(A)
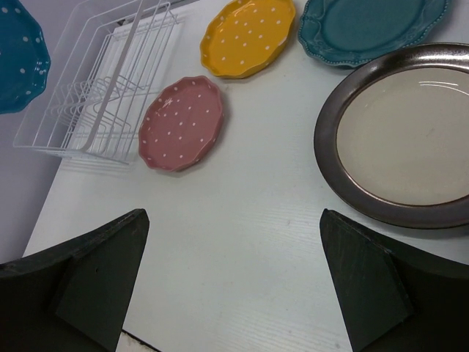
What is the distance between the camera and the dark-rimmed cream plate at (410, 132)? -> 34.1 cm
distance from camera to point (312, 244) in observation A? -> 35.7 cm
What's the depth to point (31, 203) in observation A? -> 74.1 cm
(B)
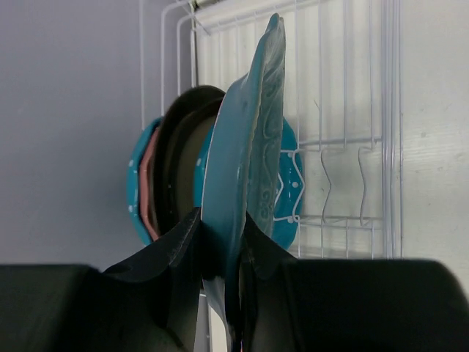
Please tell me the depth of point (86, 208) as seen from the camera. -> 34.5 cm
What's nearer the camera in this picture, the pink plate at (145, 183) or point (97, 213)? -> The pink plate at (145, 183)
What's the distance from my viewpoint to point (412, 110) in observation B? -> 33.7 cm
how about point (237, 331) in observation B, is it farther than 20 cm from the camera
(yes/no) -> No
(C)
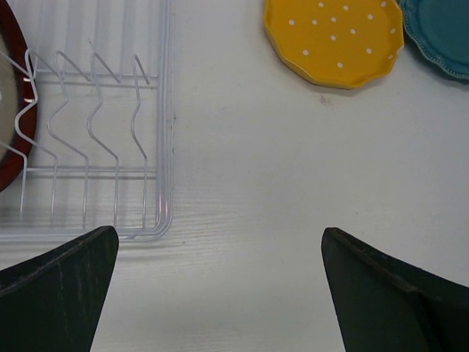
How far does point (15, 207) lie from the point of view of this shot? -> 35.1 cm
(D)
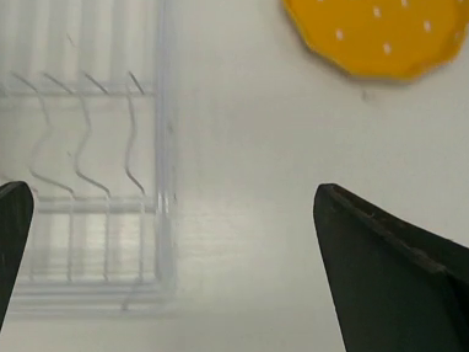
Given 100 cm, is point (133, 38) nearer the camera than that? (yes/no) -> Yes
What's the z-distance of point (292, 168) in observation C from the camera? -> 41.6 cm
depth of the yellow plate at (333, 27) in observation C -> 46.5 cm
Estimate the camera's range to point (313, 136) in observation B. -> 39.4 cm
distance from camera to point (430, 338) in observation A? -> 6.7 cm
